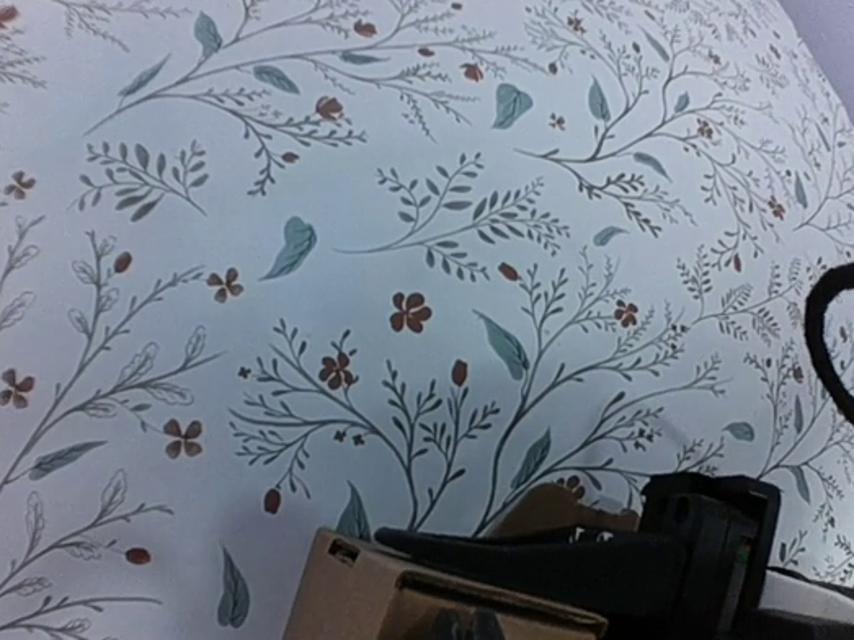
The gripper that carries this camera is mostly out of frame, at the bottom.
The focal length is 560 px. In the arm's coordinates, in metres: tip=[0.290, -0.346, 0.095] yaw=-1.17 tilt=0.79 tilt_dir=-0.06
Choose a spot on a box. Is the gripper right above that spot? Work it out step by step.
Box: pixel (368, 604)
Where the gripper would land: (349, 566)
Offset right in the picture ≈ -0.013 m (measured parallel to the ground, though from here the point appears right of the landing spot)
Offset up in the picture ≈ 0.003 m
Picture right, in the arm's axes = (cos(yaw), sin(yaw)) = (cos(-1.17), sin(-1.17)) = (0.390, -0.921)
Picture up, in the arm's axes = (-sin(yaw), cos(yaw)) = (0.921, 0.390)
Move = offset right · picture right + offset up · picture up = -0.013 · (0.390, -0.921) + 0.003 · (0.921, 0.390) = (-0.002, 0.013) m
Goal = tip + move = (0.290, -0.346) + (-0.002, 0.013) = (0.288, -0.333) m
Length of the move = √((-0.002)² + 0.013²) = 0.013 m
Lined up (within 0.02 m)? 0.013 < 0.02, so yes
